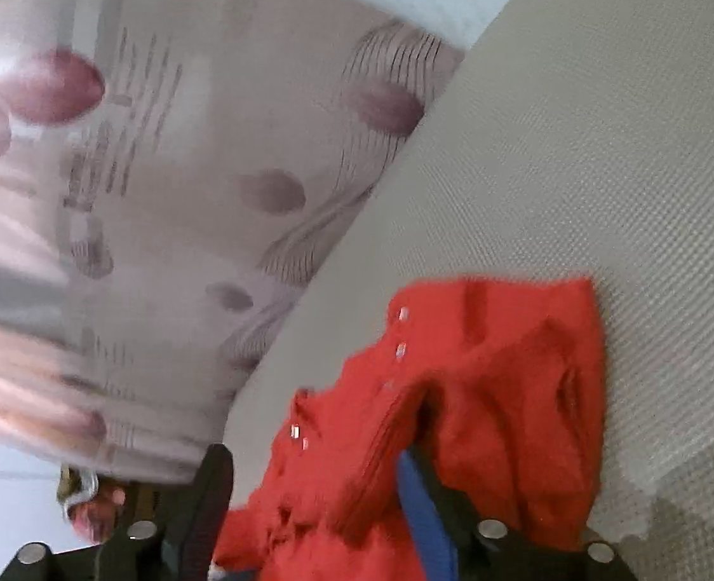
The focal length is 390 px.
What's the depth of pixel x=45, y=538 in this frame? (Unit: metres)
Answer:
1.024 m
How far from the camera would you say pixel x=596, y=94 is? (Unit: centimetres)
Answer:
16.3 cm
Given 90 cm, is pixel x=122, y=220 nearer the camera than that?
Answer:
Yes
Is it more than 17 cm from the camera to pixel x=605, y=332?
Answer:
No
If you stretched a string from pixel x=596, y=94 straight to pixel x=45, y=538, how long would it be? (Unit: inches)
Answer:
80.4 in
